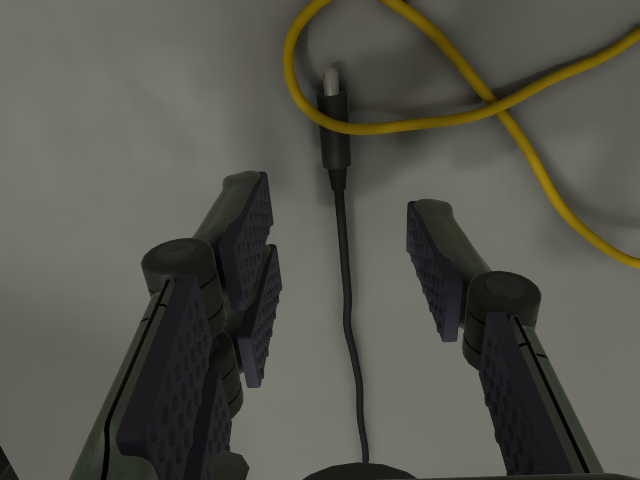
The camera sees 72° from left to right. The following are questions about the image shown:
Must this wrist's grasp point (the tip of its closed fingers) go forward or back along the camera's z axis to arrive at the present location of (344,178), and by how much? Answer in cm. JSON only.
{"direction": "forward", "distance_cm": 4.7}

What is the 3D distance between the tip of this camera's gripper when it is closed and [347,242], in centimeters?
6.2

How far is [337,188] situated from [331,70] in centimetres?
4.5

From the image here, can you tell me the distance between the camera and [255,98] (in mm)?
173

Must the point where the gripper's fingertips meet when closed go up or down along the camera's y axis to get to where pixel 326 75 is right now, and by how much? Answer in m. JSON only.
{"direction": "up", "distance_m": 0.065}

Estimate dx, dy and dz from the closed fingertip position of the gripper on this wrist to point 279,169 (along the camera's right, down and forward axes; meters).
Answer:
(-0.024, -0.035, 0.054)

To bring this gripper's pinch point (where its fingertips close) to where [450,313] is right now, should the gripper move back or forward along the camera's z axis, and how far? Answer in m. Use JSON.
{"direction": "back", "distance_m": 0.028}

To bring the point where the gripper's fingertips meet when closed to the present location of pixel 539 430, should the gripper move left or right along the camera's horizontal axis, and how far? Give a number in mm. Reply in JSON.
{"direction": "right", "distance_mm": 26}

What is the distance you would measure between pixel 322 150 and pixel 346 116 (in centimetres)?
1.6

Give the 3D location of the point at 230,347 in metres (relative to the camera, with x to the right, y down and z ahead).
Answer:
(-0.021, 0.026, 0.106)

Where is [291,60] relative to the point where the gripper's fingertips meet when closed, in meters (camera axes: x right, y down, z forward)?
(-0.017, -0.068, 0.024)

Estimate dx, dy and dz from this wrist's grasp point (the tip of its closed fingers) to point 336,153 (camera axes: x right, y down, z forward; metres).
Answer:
(0.000, -0.038, 0.038)

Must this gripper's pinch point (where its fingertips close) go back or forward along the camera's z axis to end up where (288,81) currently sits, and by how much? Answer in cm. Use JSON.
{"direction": "forward", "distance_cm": 2.5}

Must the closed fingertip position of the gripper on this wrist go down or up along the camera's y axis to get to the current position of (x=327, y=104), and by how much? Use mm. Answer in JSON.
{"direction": "up", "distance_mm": 55}

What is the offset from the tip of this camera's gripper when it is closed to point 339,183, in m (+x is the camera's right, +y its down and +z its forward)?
(0.001, -0.028, 0.047)

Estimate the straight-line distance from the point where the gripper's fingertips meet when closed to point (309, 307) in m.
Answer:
0.09

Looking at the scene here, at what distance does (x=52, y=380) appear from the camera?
0.813 ft

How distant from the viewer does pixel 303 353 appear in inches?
9.26

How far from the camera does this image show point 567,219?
0.18 meters
